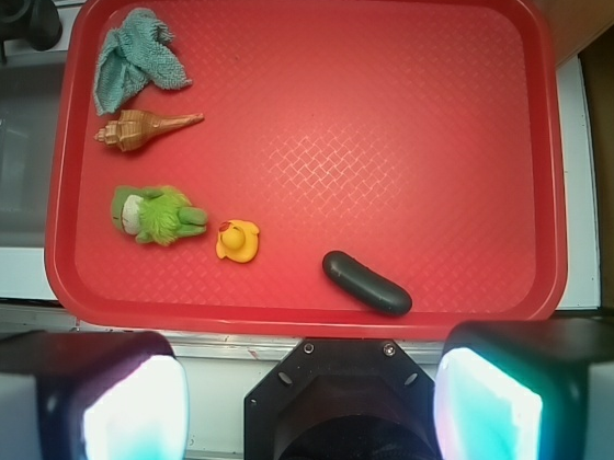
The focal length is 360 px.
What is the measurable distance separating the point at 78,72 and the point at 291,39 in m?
0.18

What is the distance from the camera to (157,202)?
25.9 centimetres

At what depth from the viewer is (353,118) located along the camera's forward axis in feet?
0.96

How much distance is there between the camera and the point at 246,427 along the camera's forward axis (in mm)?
258

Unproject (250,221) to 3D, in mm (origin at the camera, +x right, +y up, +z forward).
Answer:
(-44, 6, 286)

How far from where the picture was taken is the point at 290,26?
0.30 metres

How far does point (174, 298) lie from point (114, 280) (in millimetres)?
52

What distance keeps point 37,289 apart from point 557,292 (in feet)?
1.37

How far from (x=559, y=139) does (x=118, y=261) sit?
1.200 ft

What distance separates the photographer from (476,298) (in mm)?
280

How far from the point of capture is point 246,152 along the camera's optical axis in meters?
0.29

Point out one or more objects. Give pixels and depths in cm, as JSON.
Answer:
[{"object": "grey sink", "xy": [8, 165], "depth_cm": 29.4}, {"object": "crumpled pale blue-green cloth", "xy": [132, 57], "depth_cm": 28.0}, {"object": "small yellow rubber duck", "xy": [236, 242], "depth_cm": 26.6}, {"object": "fuzzy light-green plush frog", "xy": [157, 214], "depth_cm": 25.8}, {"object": "tan spiral seashell", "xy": [144, 128], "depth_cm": 27.7}, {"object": "red textured plastic tray", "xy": [423, 99], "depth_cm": 29.3}]

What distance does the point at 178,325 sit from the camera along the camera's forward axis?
0.880 feet

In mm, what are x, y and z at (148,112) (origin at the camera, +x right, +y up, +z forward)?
(-127, 94, 281)

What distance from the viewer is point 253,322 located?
0.27 metres
